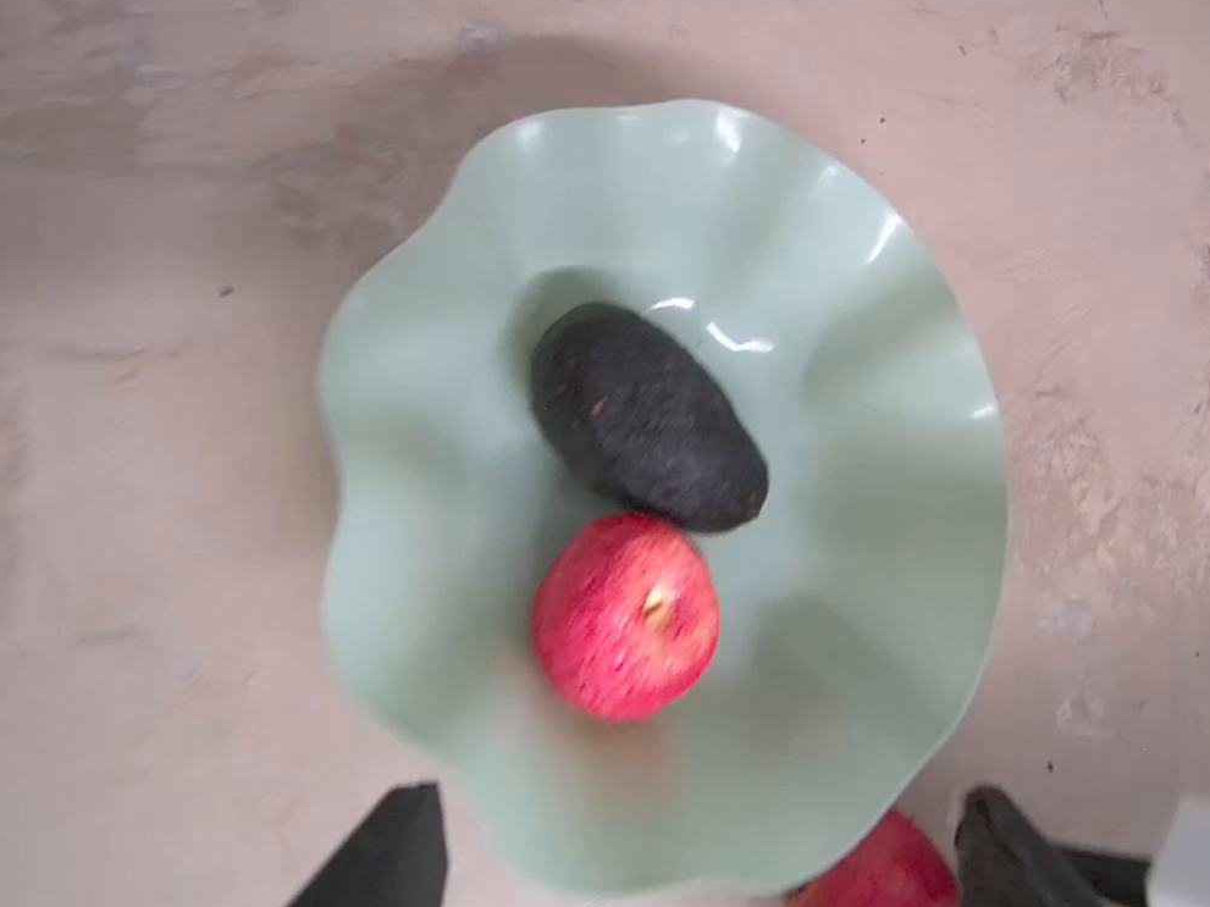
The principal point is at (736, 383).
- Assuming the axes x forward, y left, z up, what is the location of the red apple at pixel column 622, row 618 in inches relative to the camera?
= (9.4, 0.8, -2.7)
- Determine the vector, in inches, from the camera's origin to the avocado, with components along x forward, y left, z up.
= (10.1, 0.7, -0.6)
